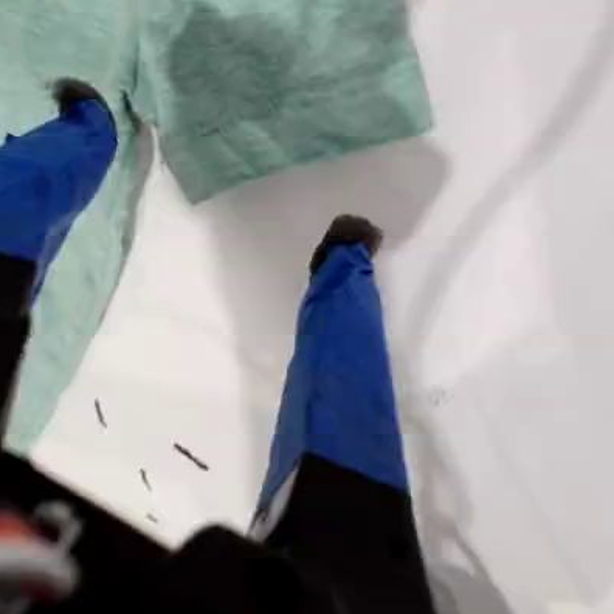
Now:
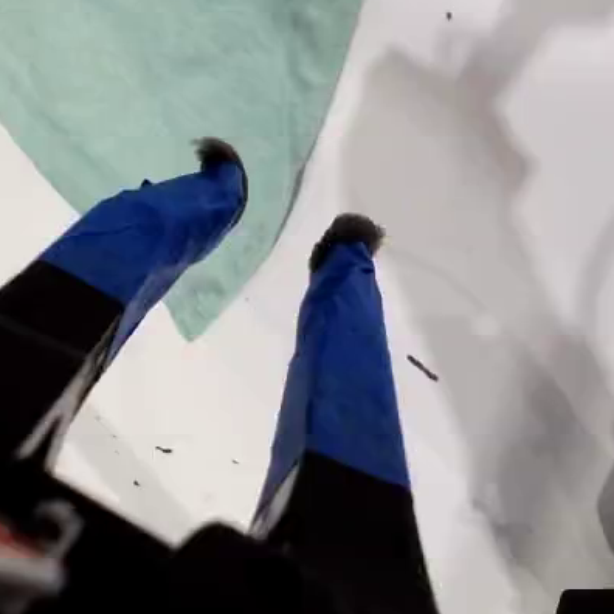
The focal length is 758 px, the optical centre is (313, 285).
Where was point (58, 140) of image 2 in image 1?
out of view
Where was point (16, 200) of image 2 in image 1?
out of view
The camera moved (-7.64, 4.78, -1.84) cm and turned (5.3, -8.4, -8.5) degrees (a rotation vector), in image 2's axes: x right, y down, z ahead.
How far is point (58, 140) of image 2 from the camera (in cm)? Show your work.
Same point in image 1: out of view, so can't triangulate
Estimated depth: about 39.2 cm
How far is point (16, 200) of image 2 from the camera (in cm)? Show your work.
Same point in image 1: out of view, so can't triangulate
Estimated depth: about 41.9 cm
